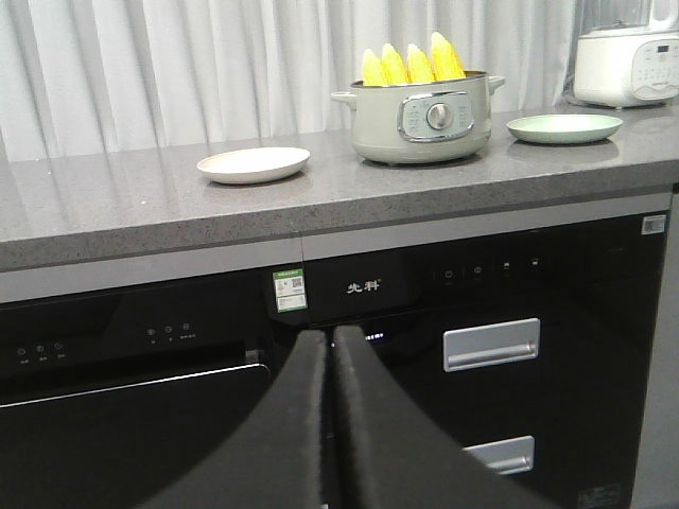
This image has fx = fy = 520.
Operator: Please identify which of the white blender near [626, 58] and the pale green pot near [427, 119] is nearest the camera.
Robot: the pale green pot
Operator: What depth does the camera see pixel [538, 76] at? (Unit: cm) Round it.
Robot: 138 cm
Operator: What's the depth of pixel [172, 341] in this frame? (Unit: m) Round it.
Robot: 0.78 m
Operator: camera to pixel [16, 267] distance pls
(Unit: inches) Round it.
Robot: 28 in
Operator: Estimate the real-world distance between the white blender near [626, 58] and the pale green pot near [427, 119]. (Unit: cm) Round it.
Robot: 67 cm
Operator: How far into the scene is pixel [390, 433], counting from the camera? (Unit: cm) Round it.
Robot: 8 cm
